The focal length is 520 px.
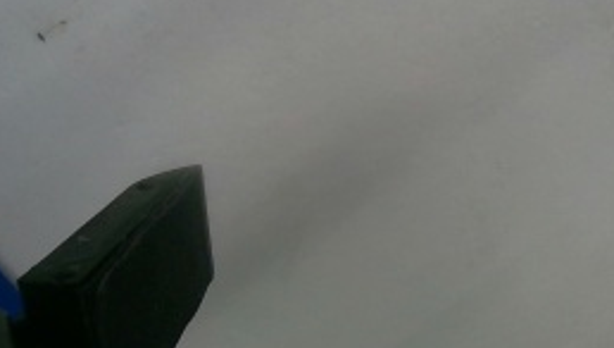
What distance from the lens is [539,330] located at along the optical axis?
0.605 ft

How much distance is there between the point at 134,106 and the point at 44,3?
41 millimetres

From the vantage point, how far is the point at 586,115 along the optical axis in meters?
0.17

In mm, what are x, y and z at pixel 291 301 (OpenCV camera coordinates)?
(-5, 44, 183)

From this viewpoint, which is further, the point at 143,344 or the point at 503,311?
the point at 503,311

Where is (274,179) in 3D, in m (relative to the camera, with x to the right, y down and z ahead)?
(-0.010, 0.002, 0.175)

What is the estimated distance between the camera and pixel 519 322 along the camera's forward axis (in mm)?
184

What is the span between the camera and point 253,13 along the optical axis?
16.6 centimetres

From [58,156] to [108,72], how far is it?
0.104 feet

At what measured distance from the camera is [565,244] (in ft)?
0.59

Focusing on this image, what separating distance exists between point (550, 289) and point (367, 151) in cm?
8.6

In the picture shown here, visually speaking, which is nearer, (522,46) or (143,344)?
(143,344)

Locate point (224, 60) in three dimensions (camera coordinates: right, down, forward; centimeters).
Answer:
(-2.6, -3.6, 16.9)

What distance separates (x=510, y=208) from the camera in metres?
0.18

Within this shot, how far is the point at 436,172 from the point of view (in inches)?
6.87

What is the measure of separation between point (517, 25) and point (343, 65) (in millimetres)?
61

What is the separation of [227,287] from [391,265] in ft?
0.19

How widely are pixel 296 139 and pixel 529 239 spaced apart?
91 millimetres

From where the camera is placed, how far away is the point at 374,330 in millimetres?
184

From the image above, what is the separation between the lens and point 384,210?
6.96 inches

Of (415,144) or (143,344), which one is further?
(415,144)
